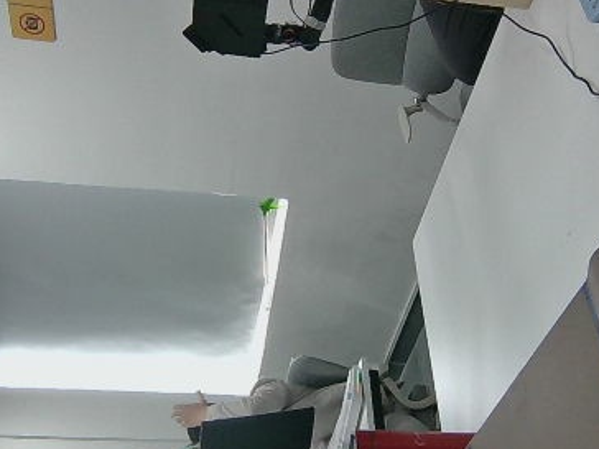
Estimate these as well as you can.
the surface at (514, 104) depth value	4.2 feet
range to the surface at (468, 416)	4.6 feet
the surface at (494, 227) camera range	4.3 feet
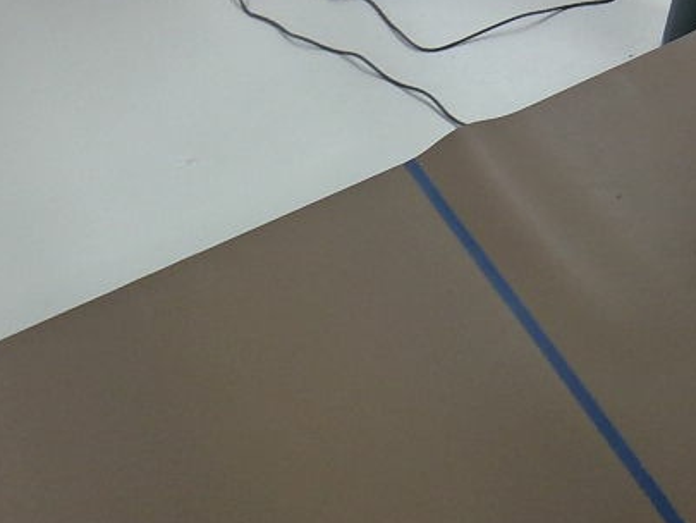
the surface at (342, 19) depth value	3.0 feet
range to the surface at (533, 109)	2.2 feet
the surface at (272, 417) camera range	1.8 feet
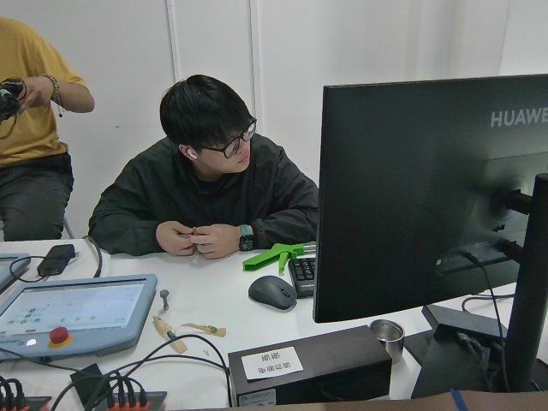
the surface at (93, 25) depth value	6.6 feet
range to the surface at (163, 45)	6.8 feet
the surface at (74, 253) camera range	3.3 feet
